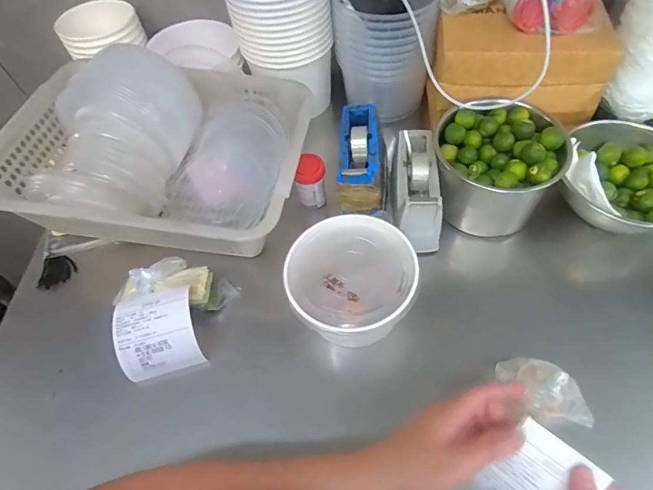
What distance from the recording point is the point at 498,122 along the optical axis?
50.0 cm

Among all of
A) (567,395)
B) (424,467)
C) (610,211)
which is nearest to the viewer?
(424,467)

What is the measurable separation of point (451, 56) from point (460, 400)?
0.398m

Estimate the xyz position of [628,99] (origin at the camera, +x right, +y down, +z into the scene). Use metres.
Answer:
(0.375, -0.180, 0.484)

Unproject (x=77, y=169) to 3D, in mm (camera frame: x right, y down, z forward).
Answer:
(-271, -82, 478)

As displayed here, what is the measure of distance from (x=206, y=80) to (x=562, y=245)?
55.2 cm

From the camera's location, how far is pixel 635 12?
0.441 metres

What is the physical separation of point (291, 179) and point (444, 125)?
0.203m

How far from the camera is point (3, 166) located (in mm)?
510

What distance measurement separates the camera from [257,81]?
596mm

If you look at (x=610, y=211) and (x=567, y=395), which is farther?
(x=610, y=211)

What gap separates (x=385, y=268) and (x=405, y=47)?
32.8 centimetres

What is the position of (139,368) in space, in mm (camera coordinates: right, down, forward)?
(-192, 129, 447)

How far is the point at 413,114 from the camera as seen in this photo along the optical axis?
671 mm

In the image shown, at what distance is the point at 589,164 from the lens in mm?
449

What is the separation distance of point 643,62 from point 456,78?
8.35 inches

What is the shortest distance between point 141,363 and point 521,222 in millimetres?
470

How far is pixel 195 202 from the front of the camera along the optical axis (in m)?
0.575

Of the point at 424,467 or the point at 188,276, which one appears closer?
the point at 424,467

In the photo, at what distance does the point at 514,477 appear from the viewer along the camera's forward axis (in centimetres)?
30.8

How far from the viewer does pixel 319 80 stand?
634 millimetres

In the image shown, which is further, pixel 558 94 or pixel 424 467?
pixel 558 94

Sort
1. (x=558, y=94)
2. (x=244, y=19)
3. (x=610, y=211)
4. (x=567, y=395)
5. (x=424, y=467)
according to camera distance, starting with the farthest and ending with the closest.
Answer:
(x=244, y=19) > (x=558, y=94) > (x=610, y=211) > (x=567, y=395) > (x=424, y=467)
